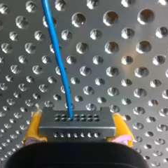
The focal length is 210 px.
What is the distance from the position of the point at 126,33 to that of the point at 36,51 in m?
0.067

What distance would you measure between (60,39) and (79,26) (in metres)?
0.017

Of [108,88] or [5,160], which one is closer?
[108,88]

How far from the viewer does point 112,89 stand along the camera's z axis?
173mm

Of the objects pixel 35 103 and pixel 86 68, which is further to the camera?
pixel 35 103

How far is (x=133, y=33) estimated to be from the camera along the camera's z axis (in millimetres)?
137

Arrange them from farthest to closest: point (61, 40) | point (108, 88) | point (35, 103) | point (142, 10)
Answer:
point (35, 103) → point (108, 88) → point (61, 40) → point (142, 10)

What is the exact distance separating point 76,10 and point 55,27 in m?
0.019

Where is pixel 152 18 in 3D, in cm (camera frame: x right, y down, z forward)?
(4.0, -3.8, 12.8)

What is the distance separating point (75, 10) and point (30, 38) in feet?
0.134

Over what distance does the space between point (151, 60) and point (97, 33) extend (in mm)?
41

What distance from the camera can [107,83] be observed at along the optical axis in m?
0.167

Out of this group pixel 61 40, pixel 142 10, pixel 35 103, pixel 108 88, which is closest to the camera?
pixel 142 10

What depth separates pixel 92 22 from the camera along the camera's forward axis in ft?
0.445

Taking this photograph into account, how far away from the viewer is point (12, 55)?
16.6cm

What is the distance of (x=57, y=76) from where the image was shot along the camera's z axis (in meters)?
0.172

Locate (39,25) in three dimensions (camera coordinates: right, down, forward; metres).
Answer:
(-0.030, -0.040, 0.144)

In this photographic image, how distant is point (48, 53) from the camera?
0.520ft

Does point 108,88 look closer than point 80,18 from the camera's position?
No

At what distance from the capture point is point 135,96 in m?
0.170

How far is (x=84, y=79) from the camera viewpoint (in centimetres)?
16.8

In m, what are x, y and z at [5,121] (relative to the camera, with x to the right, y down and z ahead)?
(-0.088, 0.042, 0.232)
